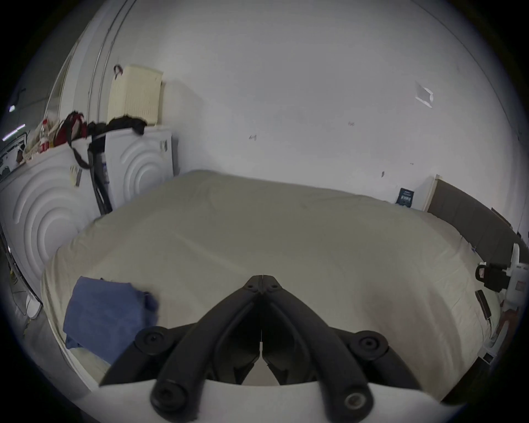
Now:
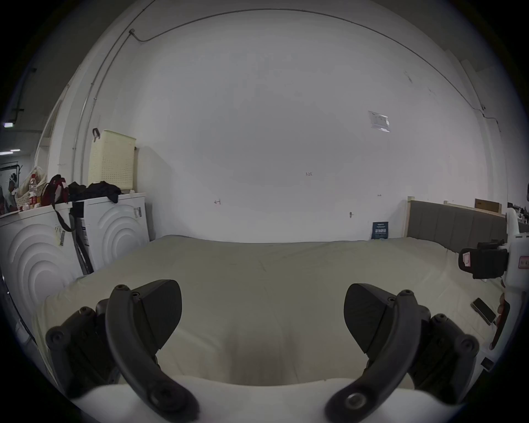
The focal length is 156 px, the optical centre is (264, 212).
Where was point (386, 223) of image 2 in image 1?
[412, 193]
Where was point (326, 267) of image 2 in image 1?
[362, 216]
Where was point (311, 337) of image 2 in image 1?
[363, 274]
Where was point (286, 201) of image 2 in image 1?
[325, 146]
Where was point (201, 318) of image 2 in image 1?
[253, 248]
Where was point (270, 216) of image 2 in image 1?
[307, 158]
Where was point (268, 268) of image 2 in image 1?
[309, 206]
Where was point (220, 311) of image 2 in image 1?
[272, 241]
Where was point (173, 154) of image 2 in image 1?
[206, 87]
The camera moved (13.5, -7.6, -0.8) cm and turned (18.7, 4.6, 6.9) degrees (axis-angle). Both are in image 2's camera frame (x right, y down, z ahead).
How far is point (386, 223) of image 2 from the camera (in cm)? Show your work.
Match in image 1: (412, 193)
Lens distortion: too large to triangulate
Depth by eye: about 105.3 cm
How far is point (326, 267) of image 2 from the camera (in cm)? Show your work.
Match in image 1: (362, 216)
Lens distortion: too large to triangulate
Depth by eye: about 65.0 cm
